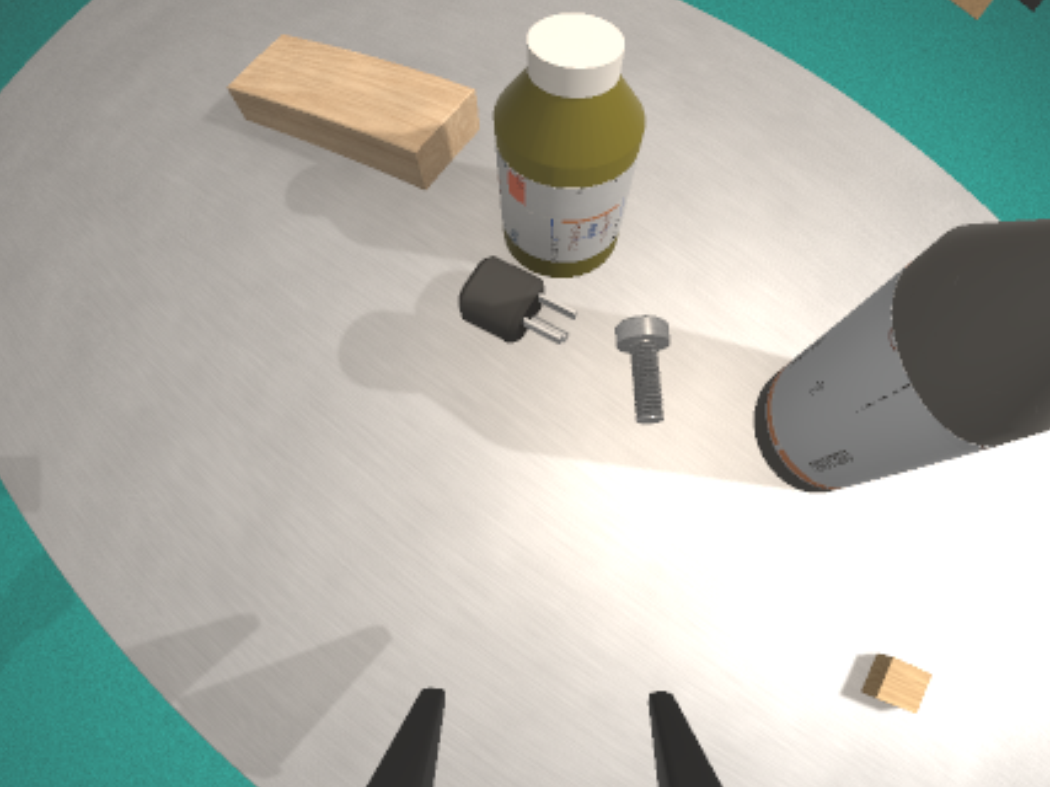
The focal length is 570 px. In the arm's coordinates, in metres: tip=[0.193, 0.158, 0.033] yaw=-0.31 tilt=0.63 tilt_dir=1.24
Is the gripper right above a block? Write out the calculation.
Block: at (896, 682)
Going straight down, the gripper lands at: (543, 645)
Offset right in the image ≈ 0.157 m
Offset up in the image ≈ -0.022 m
Image right, in the arm's axes = (cos(yaw), sin(yaw)) = (cos(-0.31), sin(-0.31)) = (0.952, -0.305)
Image up, in the arm's axes = (-sin(yaw), cos(yaw)) = (0.305, 0.952)
Move = offset right · image right + offset up · image up = 0.157 · (0.952, -0.305) + (-0.022) · (0.305, 0.952) = (0.143, -0.069) m
Target = tip + move = (0.193, 0.158) + (0.143, -0.069) = (0.336, 0.089) m
Distance to move = √(0.143² + (-0.069)²) = 0.159 m
Lined up (within 0.02 m)? 0.159 ≥ 0.02, so no
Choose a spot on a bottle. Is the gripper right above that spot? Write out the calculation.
Bottle: at (977, 340)
Going straight down, the gripper lands at: (543, 645)
Offset right in the image ≈ 0.097 m
Offset up in the image ≈ 0.084 m
Image right, in the arm's axes = (cos(yaw), sin(yaw)) = (cos(-0.31), sin(-0.31)) = (0.952, -0.305)
Image up, in the arm's axes = (-sin(yaw), cos(yaw)) = (0.305, 0.952)
Move = offset right · image right + offset up · image up = 0.097 · (0.952, -0.305) + 0.084 · (0.305, 0.952) = (0.118, 0.050) m
Target = tip + move = (0.193, 0.158) + (0.118, 0.050) = (0.311, 0.208) m
Distance to move = √(0.118² + 0.050²) = 0.128 m
Lined up (within 0.02 m)? 0.128 ≥ 0.02, so no
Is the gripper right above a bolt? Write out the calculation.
Bolt: at (645, 362)
Going straight down, the gripper lands at: (543, 645)
Offset right in the image ≈ 0.039 m
Offset up in the image ≈ 0.114 m
Image right, in the arm's axes = (cos(yaw), sin(yaw)) = (cos(-0.31), sin(-0.31)) = (0.952, -0.305)
Image up, in the arm's axes = (-sin(yaw), cos(yaw)) = (0.305, 0.952)
Move = offset right · image right + offset up · image up = 0.039 · (0.952, -0.305) + 0.114 · (0.305, 0.952) = (0.072, 0.097) m
Target = tip + move = (0.193, 0.158) + (0.072, 0.097) = (0.265, 0.255) m
Distance to move = √(0.072² + 0.097²) = 0.121 m
Lined up (within 0.02 m)? 0.121 ≥ 0.02, so no
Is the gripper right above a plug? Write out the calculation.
Plug: at (510, 303)
Going straight down, the gripper lands at: (543, 645)
Offset right in the image ≈ -0.016 m
Offset up in the image ≈ 0.135 m
Image right, in the arm's axes = (cos(yaw), sin(yaw)) = (cos(-0.31), sin(-0.31)) = (0.952, -0.305)
Image up, in the arm's axes = (-sin(yaw), cos(yaw)) = (0.305, 0.952)
Move = offset right · image right + offset up · image up = -0.016 · (0.952, -0.305) + 0.135 · (0.305, 0.952) = (0.026, 0.133) m
Target = tip + move = (0.193, 0.158) + (0.026, 0.133) = (0.219, 0.291) m
Distance to move = √(0.026² + 0.133²) = 0.136 m
Lined up (within 0.02 m)? 0.136 ≥ 0.02, so no
